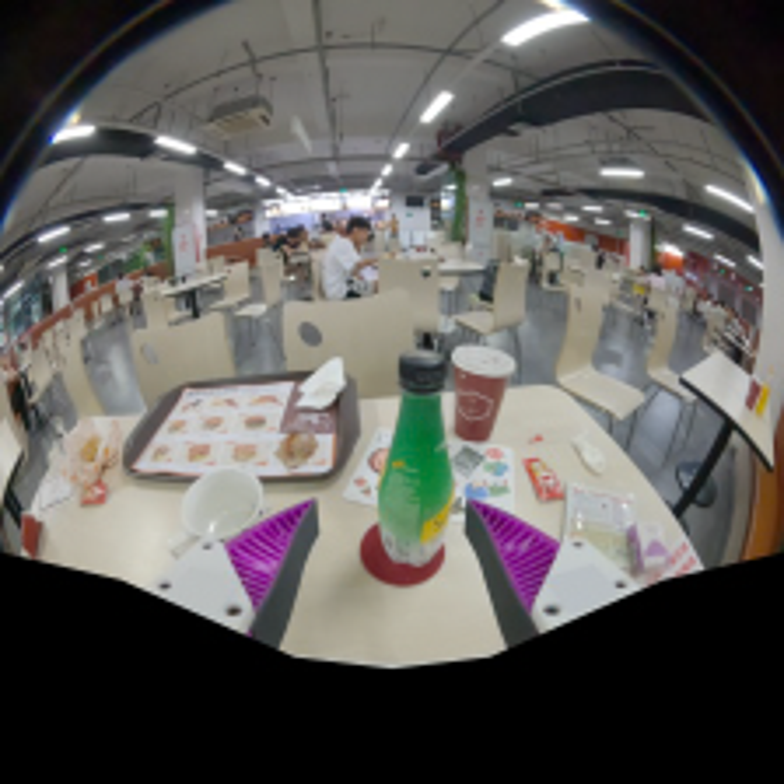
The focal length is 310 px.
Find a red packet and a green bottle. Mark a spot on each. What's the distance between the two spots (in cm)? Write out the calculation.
Red packet: at (544, 484), depth ≈ 35.3 cm
Green bottle: at (418, 484), depth ≈ 18.5 cm
Difference across the image ≈ 19.3 cm
Depth difference = 35.3 - 18.5 = 16.8 cm
Distance = √(difference across the image² + depth difference²) = √(19.3² + 16.8²) = 25.6 cm
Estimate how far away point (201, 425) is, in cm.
45.4
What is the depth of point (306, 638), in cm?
19.5
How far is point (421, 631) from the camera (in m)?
0.207
